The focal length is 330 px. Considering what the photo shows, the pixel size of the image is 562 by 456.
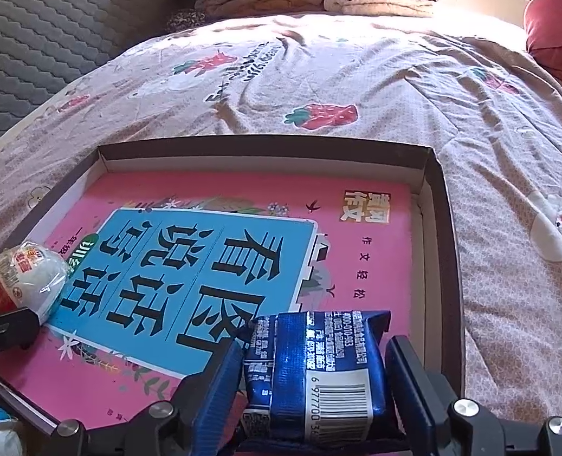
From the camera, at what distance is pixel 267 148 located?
0.807 feet

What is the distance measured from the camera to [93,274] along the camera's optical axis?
0.197 metres

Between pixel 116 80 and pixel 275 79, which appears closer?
pixel 275 79

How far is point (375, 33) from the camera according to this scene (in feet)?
1.818

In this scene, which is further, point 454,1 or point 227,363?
point 454,1

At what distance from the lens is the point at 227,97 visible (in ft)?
1.220

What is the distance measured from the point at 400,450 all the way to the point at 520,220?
179 millimetres

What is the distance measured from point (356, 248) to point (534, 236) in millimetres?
124

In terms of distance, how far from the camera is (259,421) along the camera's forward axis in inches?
3.67

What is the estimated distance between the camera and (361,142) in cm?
22.3

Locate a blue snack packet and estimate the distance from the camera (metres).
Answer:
(320, 378), 0.098 metres

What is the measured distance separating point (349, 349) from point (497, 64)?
0.557 metres

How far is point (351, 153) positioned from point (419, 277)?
0.345 ft

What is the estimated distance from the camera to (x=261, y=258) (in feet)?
0.618

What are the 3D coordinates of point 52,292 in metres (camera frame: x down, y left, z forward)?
(0.036, 0.144, 0.170)

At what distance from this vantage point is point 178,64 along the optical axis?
1.745ft

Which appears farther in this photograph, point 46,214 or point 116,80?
point 116,80

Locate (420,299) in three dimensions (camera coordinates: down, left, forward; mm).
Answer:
(35, -69, 152)
